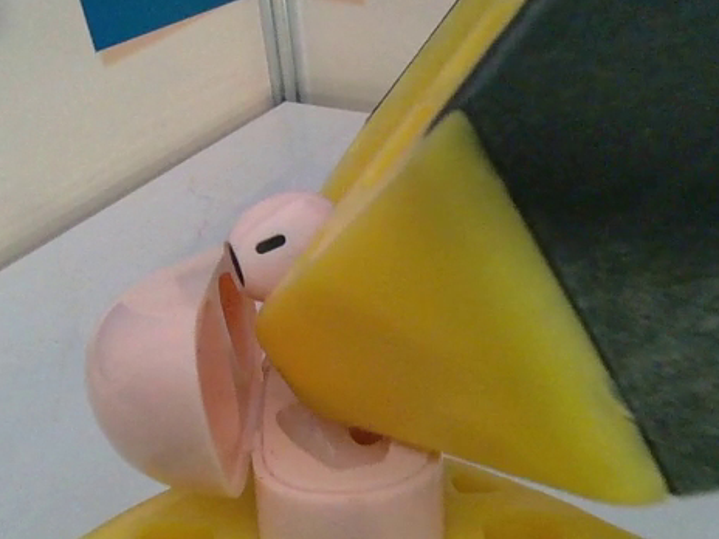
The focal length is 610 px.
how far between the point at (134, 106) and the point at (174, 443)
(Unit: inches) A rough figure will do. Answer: 25
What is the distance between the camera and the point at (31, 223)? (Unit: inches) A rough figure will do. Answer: 22
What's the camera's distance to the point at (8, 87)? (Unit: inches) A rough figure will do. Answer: 20
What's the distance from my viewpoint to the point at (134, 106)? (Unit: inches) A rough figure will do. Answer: 25
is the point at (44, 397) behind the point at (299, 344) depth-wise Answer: Yep
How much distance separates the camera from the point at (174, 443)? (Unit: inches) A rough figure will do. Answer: 2
